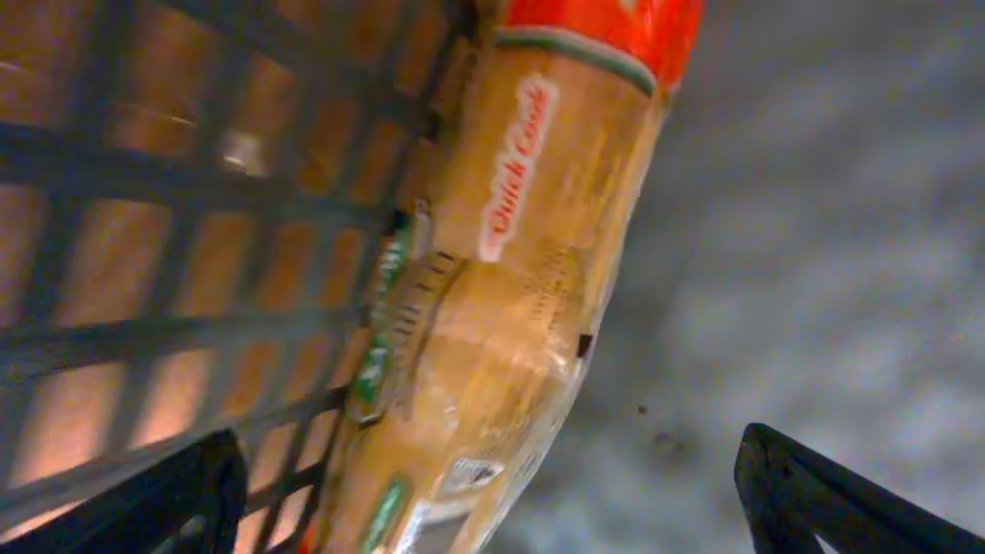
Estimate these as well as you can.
### Lateral shift needed to align the end effector with the orange packet at (524,277)?
10mm right

### Along the direction of approach, how far does the orange packet at (524,277) lie ahead of the tips?
A. 67mm
B. 148mm
A

### In the camera on the hand, the orange packet at (524,277) is how much up or down from the gripper center line?
5mm up

